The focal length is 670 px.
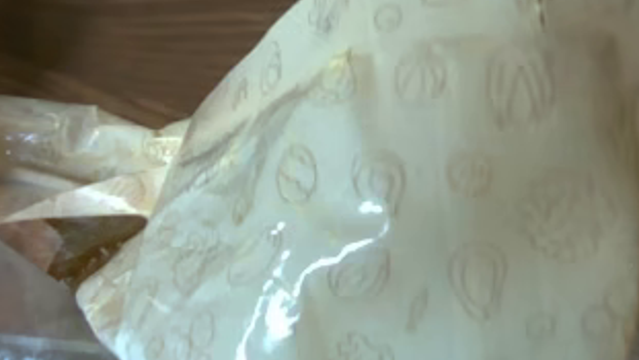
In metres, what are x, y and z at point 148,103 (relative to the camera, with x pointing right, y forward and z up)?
(-0.085, 0.354, 0.039)

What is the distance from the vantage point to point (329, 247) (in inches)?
2.78

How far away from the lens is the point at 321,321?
6.8cm

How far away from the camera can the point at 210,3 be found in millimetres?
315

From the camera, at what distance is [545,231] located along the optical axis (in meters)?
0.065

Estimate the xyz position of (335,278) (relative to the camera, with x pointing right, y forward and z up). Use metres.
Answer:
(0.002, 0.069, -0.010)

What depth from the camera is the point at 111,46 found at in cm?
37.3

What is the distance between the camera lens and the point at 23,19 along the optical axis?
43.4cm

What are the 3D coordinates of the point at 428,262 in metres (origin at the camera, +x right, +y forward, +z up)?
(0.011, 0.067, -0.008)

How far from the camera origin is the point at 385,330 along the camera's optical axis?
6.6 cm

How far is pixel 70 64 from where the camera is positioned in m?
0.402

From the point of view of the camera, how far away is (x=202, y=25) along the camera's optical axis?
0.321m
